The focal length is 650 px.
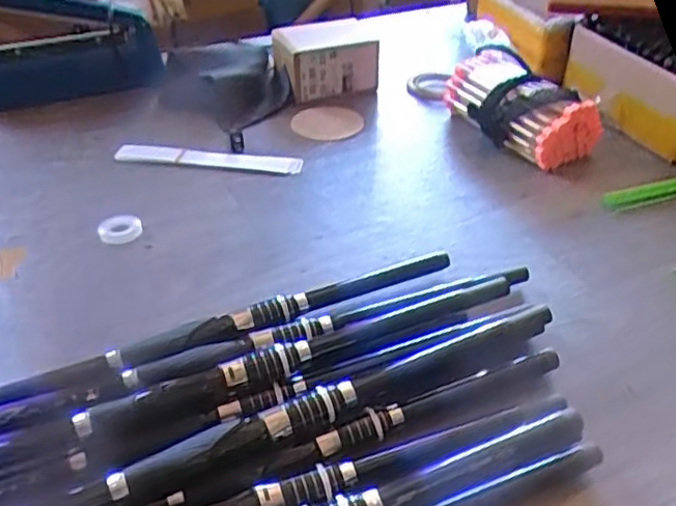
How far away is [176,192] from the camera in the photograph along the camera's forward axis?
800mm

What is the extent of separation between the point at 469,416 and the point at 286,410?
0.152 meters

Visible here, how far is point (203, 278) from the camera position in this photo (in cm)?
68.3

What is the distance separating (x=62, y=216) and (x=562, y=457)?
0.598 metres

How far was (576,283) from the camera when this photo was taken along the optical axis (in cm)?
68.0

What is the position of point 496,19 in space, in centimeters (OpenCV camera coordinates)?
(25.1, -37.1, 103.8)

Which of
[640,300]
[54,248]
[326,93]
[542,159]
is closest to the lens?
[640,300]

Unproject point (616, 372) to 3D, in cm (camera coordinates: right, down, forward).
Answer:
(24.9, 10.7, 58.4)

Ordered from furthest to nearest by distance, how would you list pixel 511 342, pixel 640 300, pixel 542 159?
pixel 542 159 → pixel 640 300 → pixel 511 342

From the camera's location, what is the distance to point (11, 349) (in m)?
0.597

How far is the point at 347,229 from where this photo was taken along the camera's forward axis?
76.0 cm

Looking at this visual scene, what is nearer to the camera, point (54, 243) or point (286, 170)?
point (54, 243)

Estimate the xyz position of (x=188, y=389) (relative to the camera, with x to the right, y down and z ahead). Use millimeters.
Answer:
(-117, 106, 511)

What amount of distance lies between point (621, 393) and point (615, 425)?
41 millimetres

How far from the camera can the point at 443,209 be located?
31.28 inches

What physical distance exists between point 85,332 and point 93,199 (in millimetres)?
220

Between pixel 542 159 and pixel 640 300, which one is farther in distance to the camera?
pixel 542 159

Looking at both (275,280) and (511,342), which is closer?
(511,342)

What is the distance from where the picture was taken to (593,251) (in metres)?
0.725

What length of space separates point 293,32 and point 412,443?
0.752 meters

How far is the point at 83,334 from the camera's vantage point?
61.0cm

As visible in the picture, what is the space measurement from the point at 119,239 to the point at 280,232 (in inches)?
7.21

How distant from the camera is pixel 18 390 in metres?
0.544
